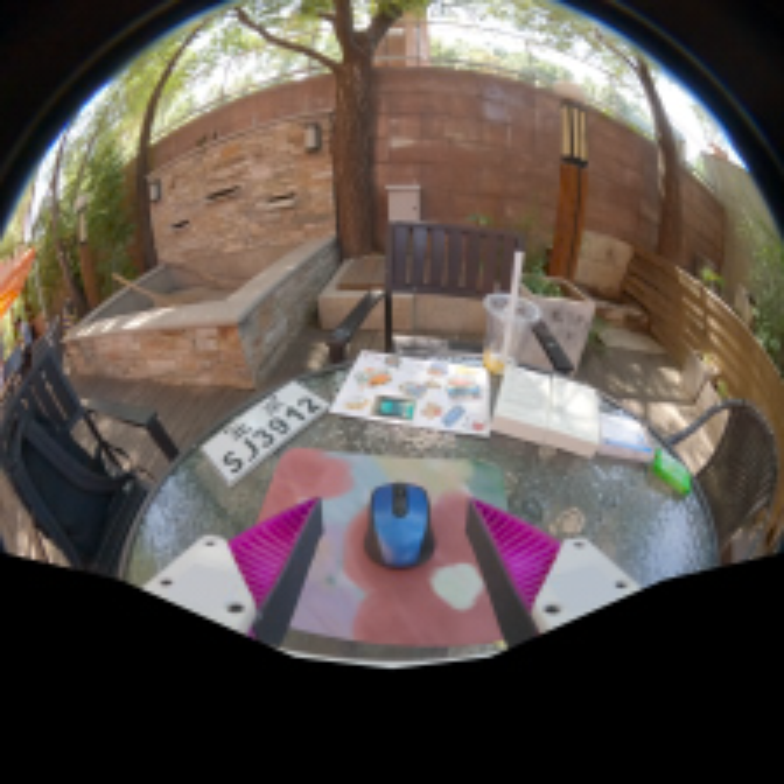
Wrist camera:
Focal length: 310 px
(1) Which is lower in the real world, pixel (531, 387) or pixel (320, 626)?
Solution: Pixel (320, 626).
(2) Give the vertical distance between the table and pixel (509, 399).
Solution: 26 millimeters.
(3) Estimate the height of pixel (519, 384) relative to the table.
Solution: 27 millimeters.
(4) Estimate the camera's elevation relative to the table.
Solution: 281 millimeters.
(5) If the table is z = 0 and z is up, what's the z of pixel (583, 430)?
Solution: 26 millimeters.
